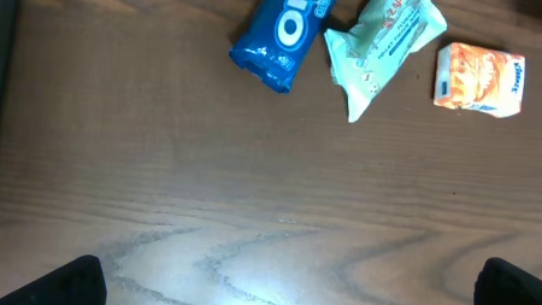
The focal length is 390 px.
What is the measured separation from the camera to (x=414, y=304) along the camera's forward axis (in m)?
0.367

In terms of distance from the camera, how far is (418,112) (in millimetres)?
363

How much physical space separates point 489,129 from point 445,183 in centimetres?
7.0

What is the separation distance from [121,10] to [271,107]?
0.153m

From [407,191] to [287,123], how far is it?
13.0cm

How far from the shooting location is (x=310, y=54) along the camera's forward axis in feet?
1.154

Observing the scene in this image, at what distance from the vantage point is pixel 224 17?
344 millimetres

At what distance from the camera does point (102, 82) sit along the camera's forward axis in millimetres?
336

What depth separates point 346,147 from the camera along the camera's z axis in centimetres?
35.7

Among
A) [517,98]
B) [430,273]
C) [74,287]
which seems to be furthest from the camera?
[430,273]

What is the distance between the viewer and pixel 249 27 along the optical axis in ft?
1.072

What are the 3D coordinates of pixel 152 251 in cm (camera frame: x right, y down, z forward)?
(-10.2, 8.5, 34.4)

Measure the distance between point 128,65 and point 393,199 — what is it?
0.871 ft

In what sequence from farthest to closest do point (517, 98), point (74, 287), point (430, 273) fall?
point (430, 273), point (517, 98), point (74, 287)

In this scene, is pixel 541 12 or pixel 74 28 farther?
pixel 541 12

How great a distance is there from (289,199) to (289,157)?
0.038 m

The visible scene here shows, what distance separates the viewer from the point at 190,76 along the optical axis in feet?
1.124

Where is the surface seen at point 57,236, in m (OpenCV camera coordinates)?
(-0.179, 0.070, 0.336)

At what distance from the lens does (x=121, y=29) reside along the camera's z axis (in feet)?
1.103

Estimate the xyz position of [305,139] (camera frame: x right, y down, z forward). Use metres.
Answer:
(0.031, -0.012, 0.353)

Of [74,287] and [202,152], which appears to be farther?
[202,152]

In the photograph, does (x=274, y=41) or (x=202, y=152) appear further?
(x=202, y=152)

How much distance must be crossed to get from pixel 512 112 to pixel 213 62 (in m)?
0.273
